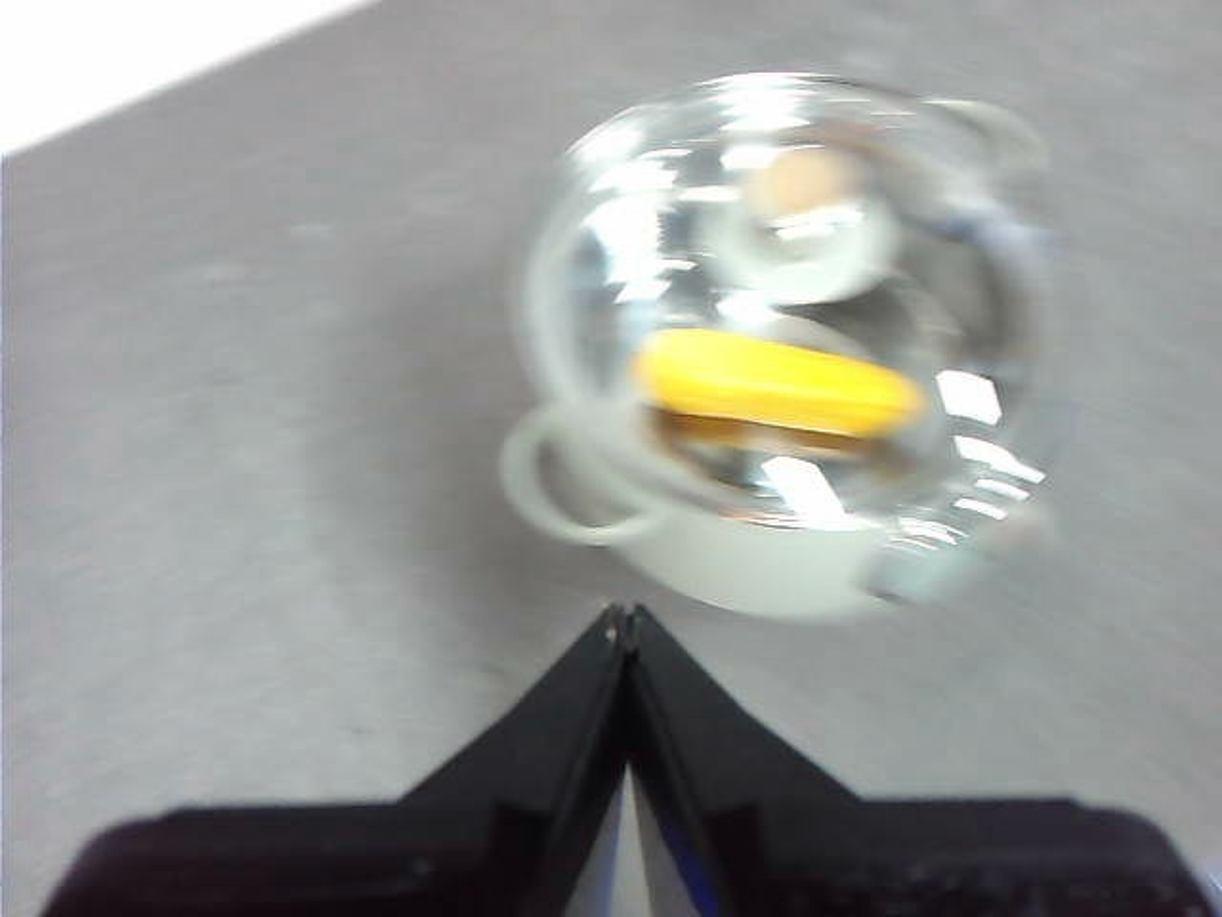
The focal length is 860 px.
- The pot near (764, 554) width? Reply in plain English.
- roughly 22.1 cm
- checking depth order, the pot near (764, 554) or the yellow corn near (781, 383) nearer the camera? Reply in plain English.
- The pot is closer to the camera.
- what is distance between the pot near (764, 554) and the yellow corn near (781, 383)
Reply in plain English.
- Best guess: 9.6 cm.
